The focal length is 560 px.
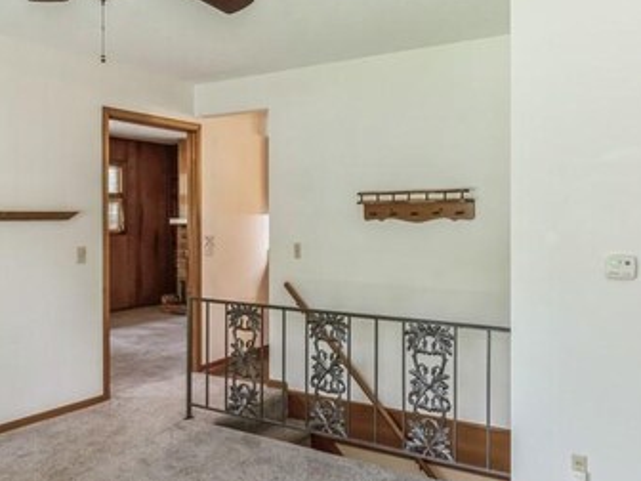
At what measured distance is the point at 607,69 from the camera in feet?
7.66

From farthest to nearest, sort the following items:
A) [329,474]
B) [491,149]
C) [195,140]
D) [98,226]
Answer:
[195,140] → [98,226] → [491,149] → [329,474]

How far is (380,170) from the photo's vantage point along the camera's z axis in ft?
13.3

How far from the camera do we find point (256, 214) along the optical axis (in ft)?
18.7

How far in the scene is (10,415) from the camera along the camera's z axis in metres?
3.76

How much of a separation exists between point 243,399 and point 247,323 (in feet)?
1.72

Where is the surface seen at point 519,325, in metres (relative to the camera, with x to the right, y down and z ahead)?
(0.94, 0.40, 2.57)

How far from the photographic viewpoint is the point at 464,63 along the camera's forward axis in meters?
3.66

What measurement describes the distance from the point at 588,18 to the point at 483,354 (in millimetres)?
2137

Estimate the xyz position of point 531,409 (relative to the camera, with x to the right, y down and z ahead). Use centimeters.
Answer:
(98, 78, 255)

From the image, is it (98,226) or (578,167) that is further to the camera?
(98,226)

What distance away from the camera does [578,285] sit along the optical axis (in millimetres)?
2420

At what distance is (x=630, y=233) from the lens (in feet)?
7.57

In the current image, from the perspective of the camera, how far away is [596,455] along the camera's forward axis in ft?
7.86

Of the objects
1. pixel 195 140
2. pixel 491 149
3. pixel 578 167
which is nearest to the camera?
pixel 578 167

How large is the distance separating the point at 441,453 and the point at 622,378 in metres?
1.09

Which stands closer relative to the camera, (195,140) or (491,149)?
(491,149)

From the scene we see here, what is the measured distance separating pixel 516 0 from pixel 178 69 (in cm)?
279

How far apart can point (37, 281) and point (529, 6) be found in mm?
3433

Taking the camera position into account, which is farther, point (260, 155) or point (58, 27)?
point (260, 155)

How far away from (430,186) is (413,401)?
146 cm

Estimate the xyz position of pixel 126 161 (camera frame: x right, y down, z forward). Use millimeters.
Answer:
(-2766, -1150, 8394)

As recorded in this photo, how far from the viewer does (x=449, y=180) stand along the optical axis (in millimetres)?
3747
